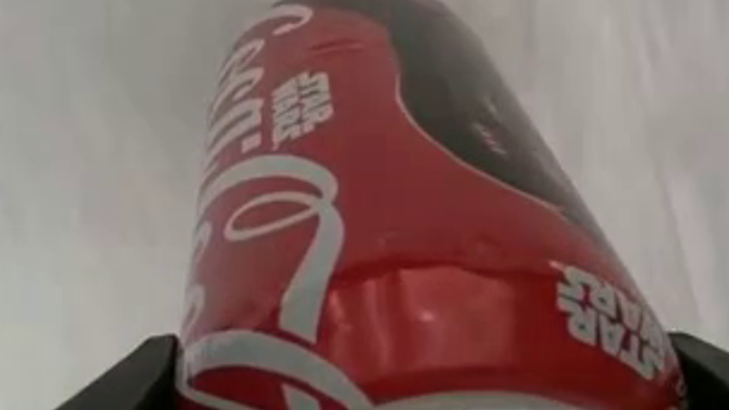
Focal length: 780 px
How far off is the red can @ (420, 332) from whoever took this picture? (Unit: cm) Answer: 7.5 centimetres
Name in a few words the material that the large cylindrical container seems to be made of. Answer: Thin metal, likely aluminium
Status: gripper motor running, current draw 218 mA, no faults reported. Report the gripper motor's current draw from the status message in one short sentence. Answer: The gripper motor is drawing 218 mA.
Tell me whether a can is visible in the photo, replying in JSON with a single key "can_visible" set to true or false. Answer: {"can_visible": true}
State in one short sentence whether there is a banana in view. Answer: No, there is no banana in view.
